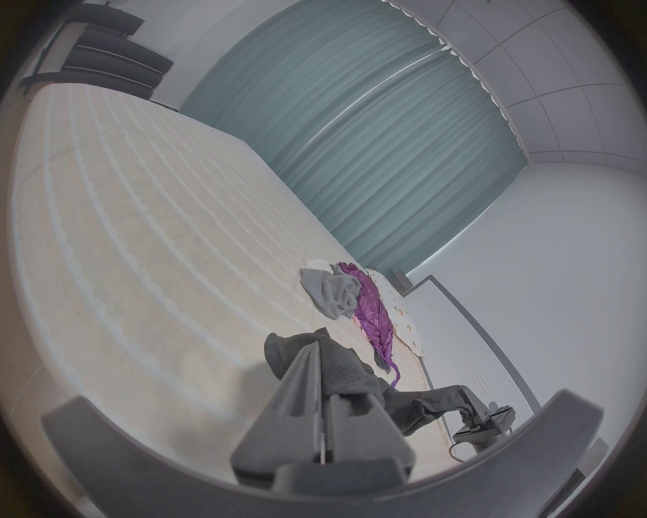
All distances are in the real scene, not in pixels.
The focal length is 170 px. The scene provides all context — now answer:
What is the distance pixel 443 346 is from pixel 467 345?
0.503 ft

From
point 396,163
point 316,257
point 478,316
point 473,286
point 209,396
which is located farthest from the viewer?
point 396,163

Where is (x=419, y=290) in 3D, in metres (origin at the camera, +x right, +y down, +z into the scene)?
(0.869, 0.283, 1.434)

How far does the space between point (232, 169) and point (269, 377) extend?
754 millimetres

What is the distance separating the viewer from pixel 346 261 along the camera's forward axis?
1142 millimetres

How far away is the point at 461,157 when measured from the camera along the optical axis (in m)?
1.320

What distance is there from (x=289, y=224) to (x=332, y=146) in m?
1.142

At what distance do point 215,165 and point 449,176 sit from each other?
194.6 cm

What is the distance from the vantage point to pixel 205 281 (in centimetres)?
25.5

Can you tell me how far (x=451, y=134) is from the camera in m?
1.254

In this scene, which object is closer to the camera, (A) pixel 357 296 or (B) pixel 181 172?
(B) pixel 181 172

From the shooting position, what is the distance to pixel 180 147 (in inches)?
16.07

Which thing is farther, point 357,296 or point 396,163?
point 396,163

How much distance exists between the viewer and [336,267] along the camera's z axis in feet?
2.244

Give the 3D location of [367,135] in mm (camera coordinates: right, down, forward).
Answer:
(407, -1138, 1375)

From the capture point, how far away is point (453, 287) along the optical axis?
3.907ft

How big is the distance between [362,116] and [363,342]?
1.782 metres

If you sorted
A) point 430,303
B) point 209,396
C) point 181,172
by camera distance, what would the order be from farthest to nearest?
point 430,303 → point 181,172 → point 209,396

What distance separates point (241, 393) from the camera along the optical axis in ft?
0.604

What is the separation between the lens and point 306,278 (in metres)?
0.511

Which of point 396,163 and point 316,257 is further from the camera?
point 396,163

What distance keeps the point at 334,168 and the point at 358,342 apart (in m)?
1.491

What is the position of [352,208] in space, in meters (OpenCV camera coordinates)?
(0.287, -0.488, 1.637)
